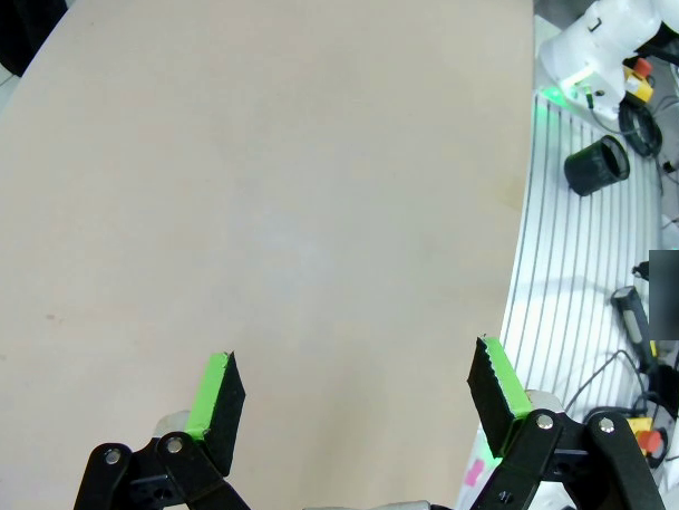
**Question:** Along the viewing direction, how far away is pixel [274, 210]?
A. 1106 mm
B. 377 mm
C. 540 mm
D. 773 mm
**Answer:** B

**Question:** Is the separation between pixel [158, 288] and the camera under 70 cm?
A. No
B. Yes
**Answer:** B

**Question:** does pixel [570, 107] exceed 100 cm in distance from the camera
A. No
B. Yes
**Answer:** A

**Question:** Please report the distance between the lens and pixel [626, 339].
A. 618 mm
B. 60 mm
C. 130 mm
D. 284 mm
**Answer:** A

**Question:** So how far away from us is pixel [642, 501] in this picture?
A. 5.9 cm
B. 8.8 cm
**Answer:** A

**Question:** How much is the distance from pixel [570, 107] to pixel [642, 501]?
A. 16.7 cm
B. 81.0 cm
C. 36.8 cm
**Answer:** B

